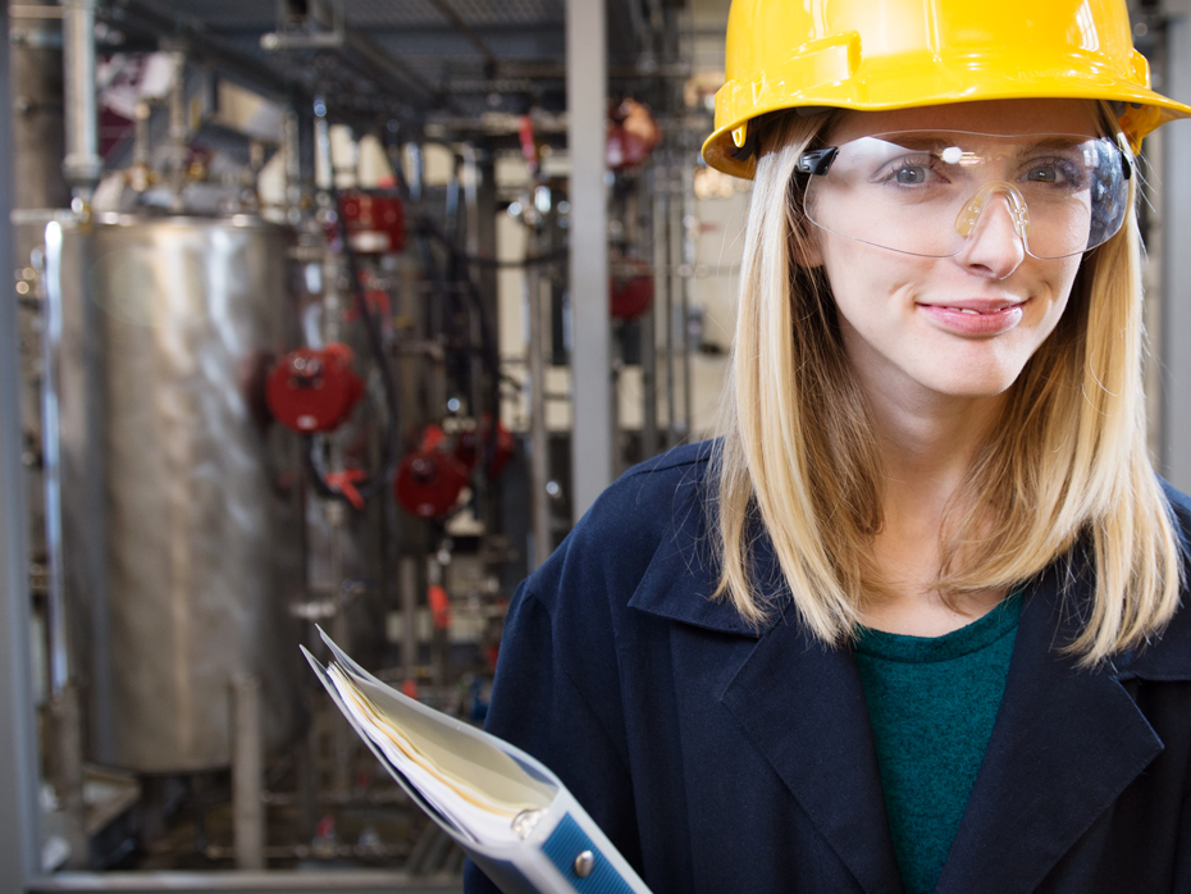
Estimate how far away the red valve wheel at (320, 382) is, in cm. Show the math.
Edge pixels: (265, 387), (363, 387)
True size ≈ 25.7 cm
Size in pixels = 363 - 265 = 98 px
Focal length ≈ 920 px
Distance = focal length · true size / size in pixels = 920 · 25.7 / 98 = 241.3 cm
